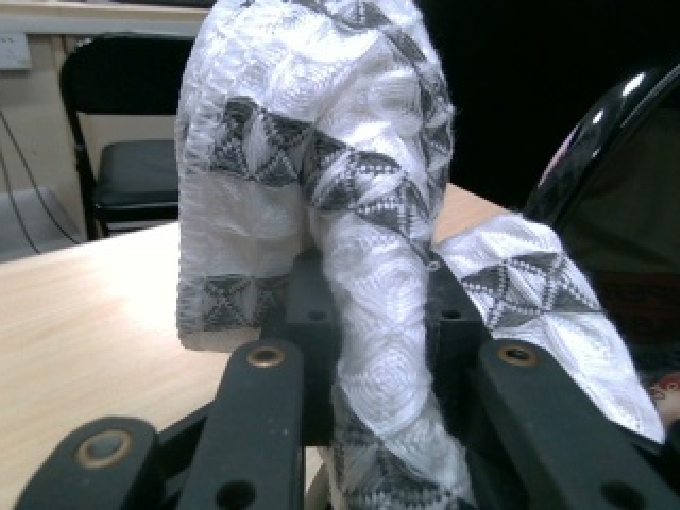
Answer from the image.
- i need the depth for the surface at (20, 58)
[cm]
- 114.3 centimeters from the camera.
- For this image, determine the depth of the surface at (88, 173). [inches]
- That's 39.9 inches.
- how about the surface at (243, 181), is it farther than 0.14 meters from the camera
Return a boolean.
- False
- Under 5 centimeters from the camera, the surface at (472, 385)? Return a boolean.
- False
